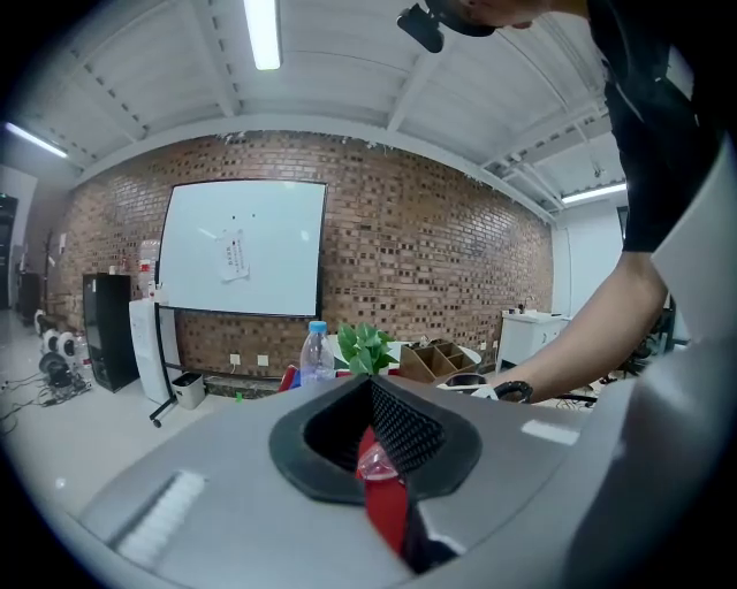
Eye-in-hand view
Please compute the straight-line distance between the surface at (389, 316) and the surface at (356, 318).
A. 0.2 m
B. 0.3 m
B. 0.3 m
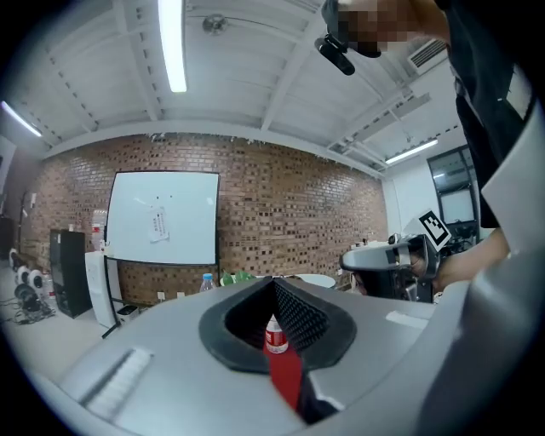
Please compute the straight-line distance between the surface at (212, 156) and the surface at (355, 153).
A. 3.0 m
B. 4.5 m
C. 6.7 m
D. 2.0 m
A. 3.0 m
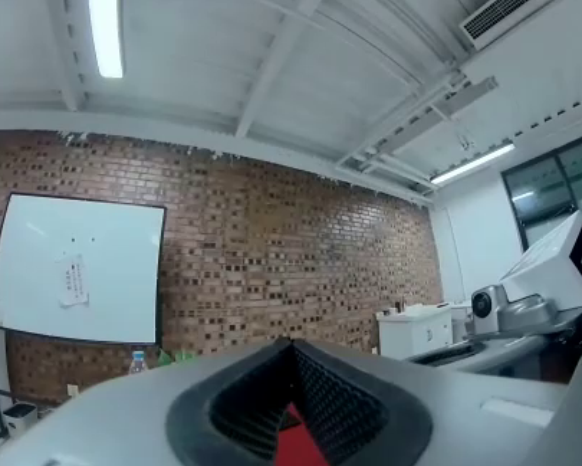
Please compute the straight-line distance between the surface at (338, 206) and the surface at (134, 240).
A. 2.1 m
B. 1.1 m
A. 2.1 m
